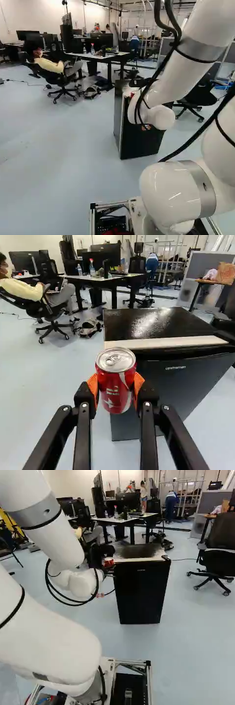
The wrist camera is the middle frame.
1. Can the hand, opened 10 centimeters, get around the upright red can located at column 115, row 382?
Yes
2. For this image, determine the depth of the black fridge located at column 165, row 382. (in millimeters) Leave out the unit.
442
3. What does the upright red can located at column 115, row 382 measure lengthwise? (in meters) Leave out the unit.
0.112
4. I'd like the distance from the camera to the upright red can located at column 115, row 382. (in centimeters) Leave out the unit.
15.6
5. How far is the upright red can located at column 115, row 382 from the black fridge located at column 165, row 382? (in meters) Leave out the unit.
0.347
